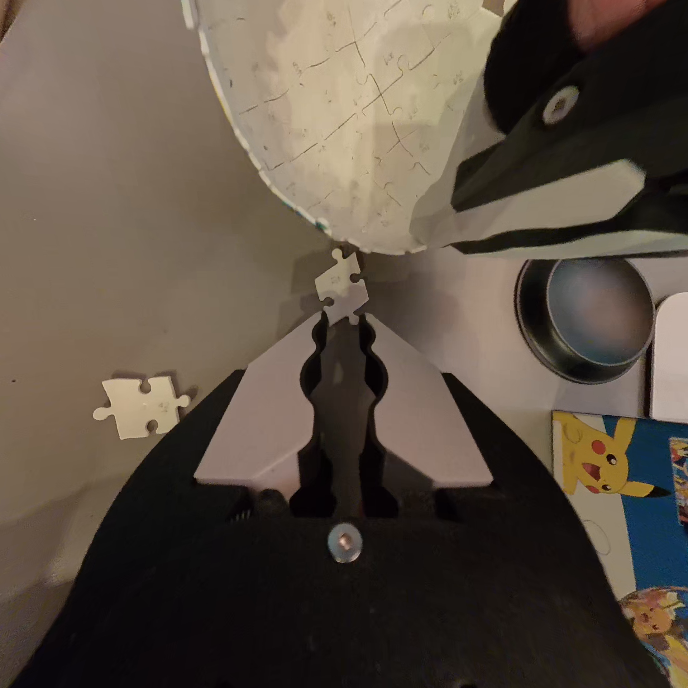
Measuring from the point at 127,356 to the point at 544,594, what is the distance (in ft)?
0.549

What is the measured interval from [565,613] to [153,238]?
19.2 centimetres

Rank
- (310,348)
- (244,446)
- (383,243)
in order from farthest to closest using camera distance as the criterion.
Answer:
(383,243)
(310,348)
(244,446)

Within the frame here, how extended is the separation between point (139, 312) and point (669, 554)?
0.801 ft

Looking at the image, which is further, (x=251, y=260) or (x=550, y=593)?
(x=251, y=260)

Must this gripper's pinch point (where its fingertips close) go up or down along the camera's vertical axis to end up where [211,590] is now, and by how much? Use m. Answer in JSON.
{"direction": "down", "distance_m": 0.052}

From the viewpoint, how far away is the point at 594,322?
16.5 cm

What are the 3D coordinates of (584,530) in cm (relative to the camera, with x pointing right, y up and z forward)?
(4.6, -3.6, 5.5)

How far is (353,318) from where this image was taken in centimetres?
15.7

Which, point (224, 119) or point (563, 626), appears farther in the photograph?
point (224, 119)

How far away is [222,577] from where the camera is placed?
45 millimetres

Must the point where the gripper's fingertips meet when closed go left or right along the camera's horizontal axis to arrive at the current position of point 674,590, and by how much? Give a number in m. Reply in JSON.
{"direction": "right", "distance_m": 0.121}

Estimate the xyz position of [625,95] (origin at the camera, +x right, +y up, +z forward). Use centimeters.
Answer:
(4.4, 3.9, 4.5)

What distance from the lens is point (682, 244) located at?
8.6 centimetres

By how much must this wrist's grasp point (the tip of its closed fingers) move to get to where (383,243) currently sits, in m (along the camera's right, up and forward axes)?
(0.019, 0.033, -0.014)

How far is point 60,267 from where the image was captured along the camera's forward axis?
13.9 cm

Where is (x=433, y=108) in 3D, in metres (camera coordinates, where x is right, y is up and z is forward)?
(0.043, 0.113, 0.138)

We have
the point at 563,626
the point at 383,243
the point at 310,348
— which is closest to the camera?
the point at 563,626

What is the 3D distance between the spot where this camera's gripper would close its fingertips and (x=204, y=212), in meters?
0.093

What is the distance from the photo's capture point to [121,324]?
140 mm

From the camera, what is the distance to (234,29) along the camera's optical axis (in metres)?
0.090

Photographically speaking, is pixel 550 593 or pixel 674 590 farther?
pixel 674 590

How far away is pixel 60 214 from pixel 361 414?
0.589 ft

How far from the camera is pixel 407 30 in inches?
4.94

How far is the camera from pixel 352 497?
0.145 m

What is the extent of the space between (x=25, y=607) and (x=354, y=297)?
0.196m

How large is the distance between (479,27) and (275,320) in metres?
0.156
